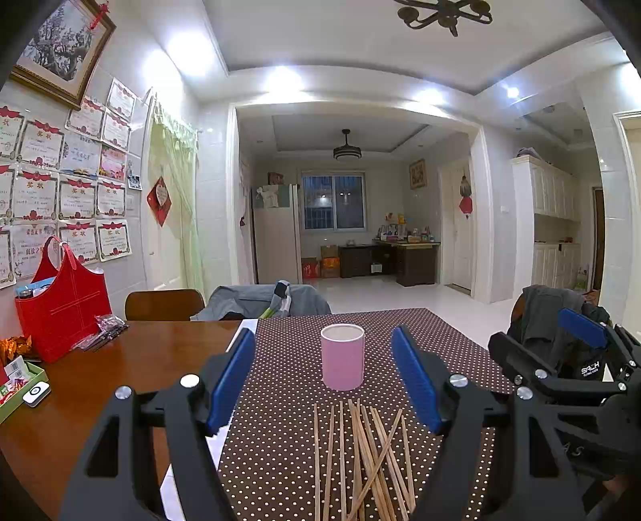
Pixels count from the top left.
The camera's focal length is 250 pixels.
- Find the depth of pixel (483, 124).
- 2.28 m
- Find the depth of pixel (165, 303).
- 0.93 m
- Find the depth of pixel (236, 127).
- 2.37 m
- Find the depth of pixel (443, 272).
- 3.58 m
